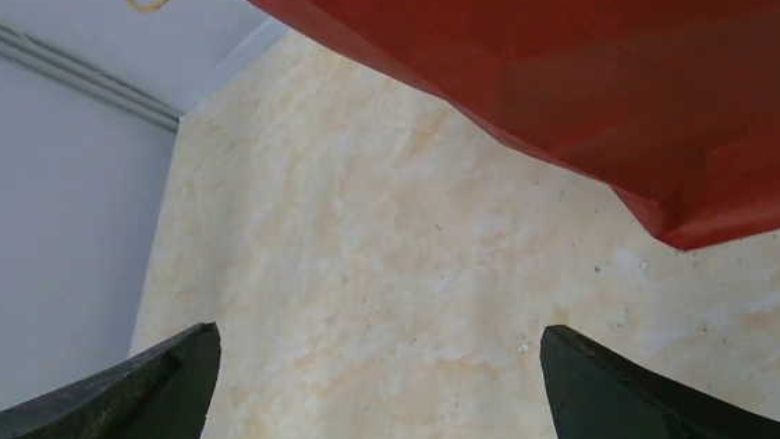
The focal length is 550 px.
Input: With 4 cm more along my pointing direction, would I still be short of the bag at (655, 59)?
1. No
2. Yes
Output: 2
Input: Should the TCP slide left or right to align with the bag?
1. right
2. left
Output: 1
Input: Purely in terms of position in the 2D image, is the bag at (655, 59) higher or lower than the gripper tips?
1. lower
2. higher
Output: 2
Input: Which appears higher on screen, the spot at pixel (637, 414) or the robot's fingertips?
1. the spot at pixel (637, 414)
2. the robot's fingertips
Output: 2
